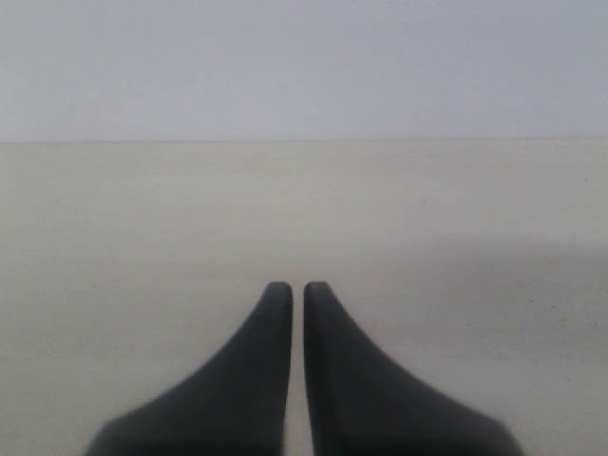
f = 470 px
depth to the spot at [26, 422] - 29.6 cm
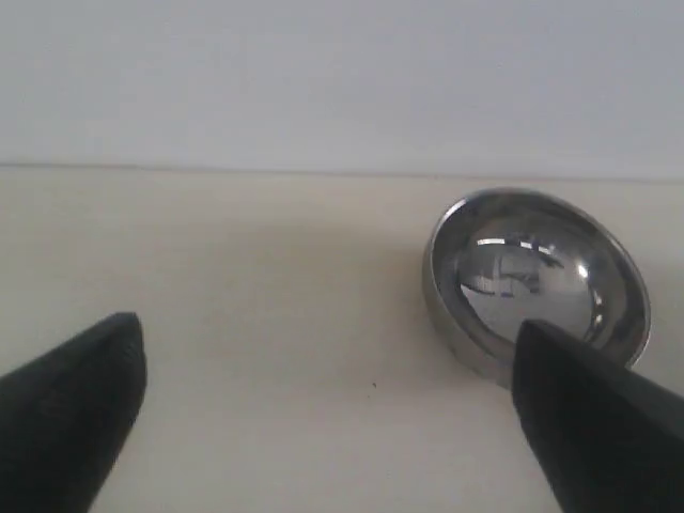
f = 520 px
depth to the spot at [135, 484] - 28.2 cm
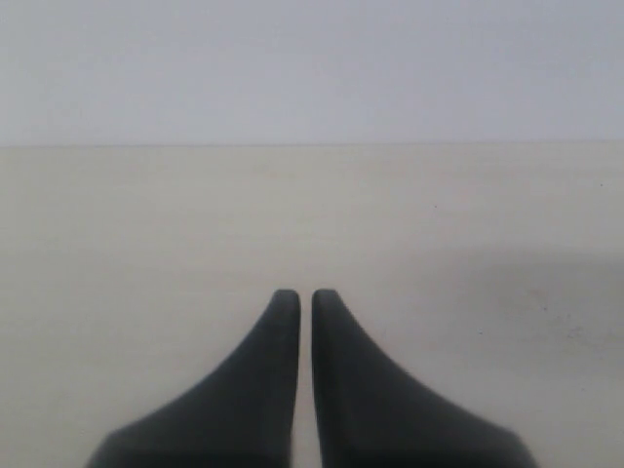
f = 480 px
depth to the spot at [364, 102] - 64.3 cm
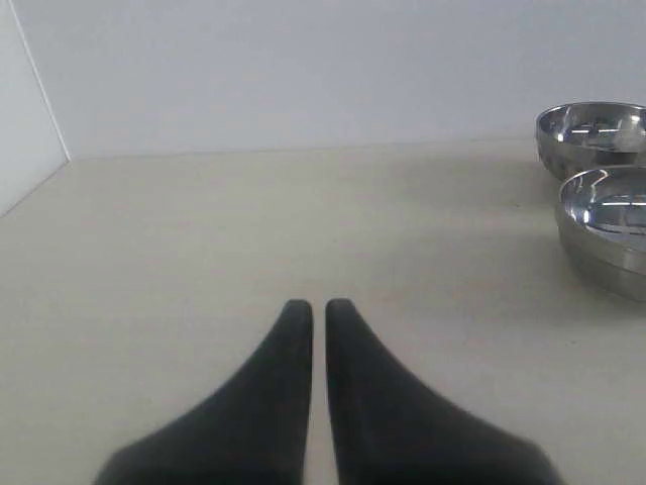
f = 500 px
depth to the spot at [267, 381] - 8.3 cm
